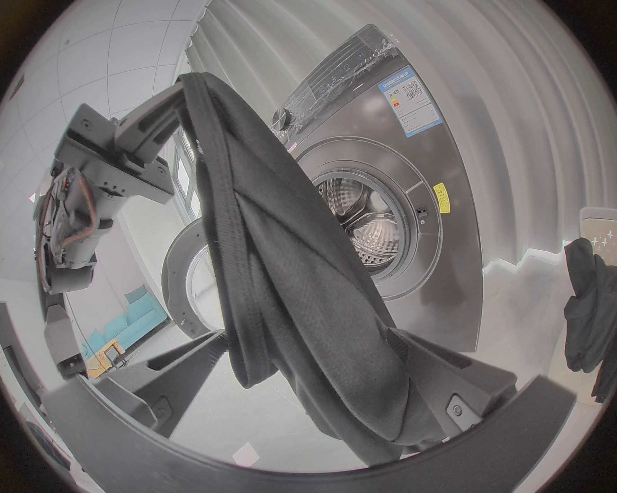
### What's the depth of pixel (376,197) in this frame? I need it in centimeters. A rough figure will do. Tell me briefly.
In this image, the depth of pixel (376,197) is roughly 60 centimeters.

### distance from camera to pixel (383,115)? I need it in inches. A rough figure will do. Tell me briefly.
Seen from the camera, pixel (383,115) lies at a depth of 9 inches.

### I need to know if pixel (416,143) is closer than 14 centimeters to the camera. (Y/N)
N

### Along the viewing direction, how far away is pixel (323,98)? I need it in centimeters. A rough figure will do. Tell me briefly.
The range from the camera to pixel (323,98) is 27 centimeters.

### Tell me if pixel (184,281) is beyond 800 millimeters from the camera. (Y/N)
N

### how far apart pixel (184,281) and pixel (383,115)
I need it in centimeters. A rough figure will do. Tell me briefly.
The distance from pixel (184,281) to pixel (383,115) is 62 centimeters.

